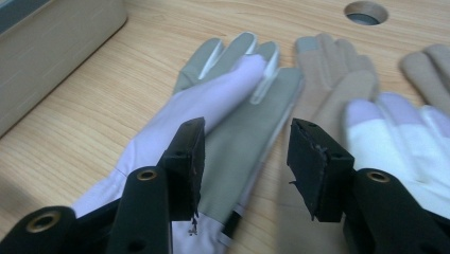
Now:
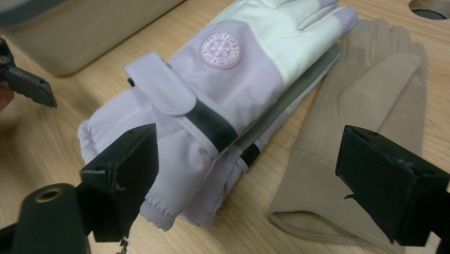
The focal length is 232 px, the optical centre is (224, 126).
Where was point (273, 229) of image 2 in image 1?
out of view
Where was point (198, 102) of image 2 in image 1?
hidden
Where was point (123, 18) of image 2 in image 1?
[40, 69]
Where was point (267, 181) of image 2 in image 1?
[256, 244]
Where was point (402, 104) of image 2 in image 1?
hidden
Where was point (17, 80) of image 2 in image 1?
moved
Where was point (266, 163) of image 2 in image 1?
[250, 221]
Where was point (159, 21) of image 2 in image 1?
[89, 62]
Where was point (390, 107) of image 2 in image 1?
hidden
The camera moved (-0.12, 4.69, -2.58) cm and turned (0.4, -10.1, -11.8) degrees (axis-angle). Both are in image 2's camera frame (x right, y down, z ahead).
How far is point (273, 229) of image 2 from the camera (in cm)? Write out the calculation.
In image 1: out of view, so can't triangulate
Depth ≈ 16.4 cm
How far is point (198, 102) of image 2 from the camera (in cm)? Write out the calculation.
In image 1: hidden, so can't triangulate
Depth ≈ 14.4 cm
